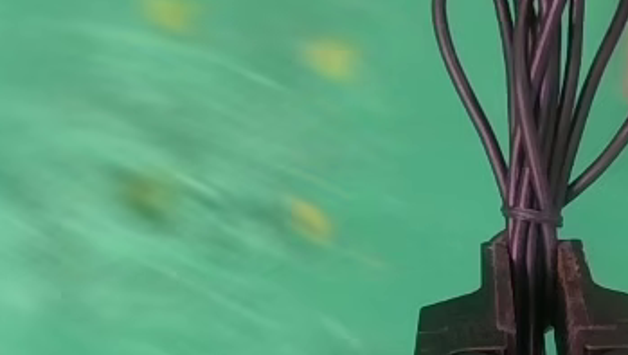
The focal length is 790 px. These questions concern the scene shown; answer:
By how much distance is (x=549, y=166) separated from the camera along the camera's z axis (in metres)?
0.138

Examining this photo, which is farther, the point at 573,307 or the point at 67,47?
the point at 67,47

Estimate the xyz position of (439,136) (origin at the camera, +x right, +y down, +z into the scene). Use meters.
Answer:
(0.049, -0.016, 0.306)

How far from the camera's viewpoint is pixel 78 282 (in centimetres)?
27.5

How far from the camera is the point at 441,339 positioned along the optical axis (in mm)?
120

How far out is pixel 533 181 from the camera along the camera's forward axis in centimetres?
13.8

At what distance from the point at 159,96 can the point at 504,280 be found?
0.177 m

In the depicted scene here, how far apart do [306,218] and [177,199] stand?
0.147ft

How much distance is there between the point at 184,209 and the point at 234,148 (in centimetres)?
2.7

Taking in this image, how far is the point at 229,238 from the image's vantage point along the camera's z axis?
0.287 meters

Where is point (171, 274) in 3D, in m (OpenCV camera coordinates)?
(-0.047, 0.034, 0.282)

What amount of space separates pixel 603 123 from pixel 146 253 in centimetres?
18.9

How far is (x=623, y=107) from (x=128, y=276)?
0.679 ft

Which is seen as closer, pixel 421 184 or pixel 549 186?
pixel 549 186

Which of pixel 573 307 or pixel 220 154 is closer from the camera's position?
pixel 573 307

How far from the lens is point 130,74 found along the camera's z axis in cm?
28.1

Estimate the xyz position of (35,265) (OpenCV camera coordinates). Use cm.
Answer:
(-8.7, 2.9, 27.2)

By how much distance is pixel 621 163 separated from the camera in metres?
0.325

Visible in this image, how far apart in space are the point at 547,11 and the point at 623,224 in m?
0.218

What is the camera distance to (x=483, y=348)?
115mm

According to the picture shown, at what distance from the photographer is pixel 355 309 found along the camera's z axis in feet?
0.971
